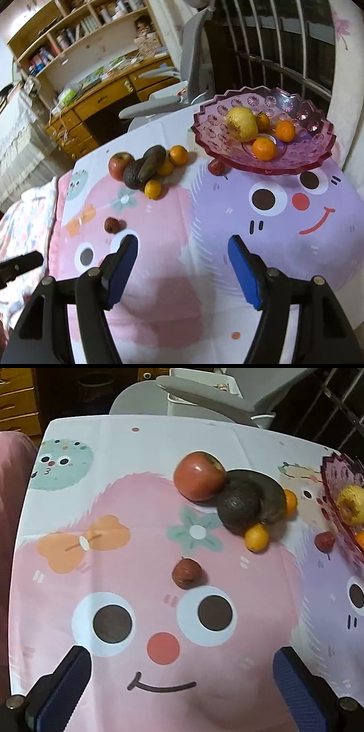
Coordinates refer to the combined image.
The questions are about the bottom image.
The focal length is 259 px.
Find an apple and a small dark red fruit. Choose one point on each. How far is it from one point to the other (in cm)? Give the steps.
Apple: at (199, 476), depth ≈ 29.4 cm
Small dark red fruit: at (187, 573), depth ≈ 27.0 cm
Offset in the image plane ≈ 11.9 cm
Depth offset = 29.4 − 27.0 = 2.4 cm
Straight-line distance = √(offset in the image plane² + depth offset²) = √(11.9² + 2.4²) = 12.1 cm
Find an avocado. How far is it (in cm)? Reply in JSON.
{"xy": [238, 507], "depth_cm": 28.4}
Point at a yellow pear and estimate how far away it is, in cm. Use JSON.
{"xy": [354, 505], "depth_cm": 33.3}
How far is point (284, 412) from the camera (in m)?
0.85
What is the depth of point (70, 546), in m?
0.28
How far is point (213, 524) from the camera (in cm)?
32.8
